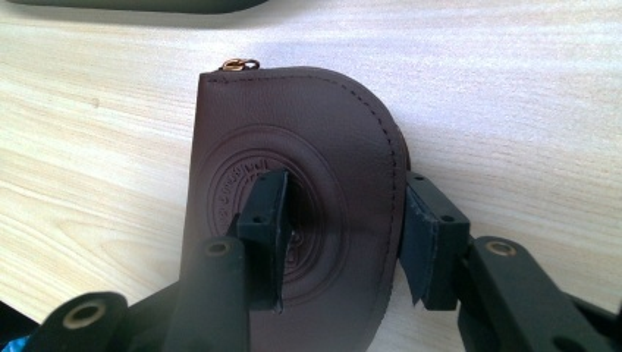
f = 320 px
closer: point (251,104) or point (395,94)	point (251,104)
